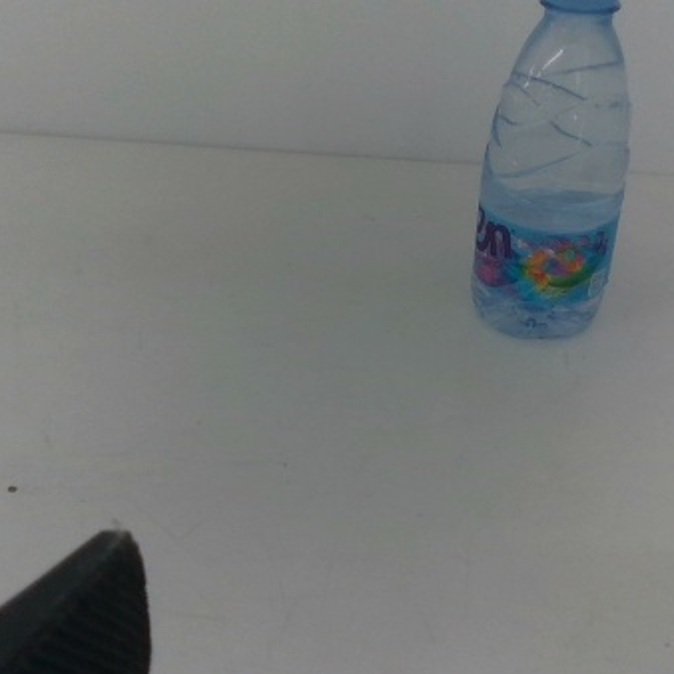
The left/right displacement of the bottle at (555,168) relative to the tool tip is 7 centimeters to the right.
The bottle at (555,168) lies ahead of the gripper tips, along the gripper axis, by 29 centimeters.
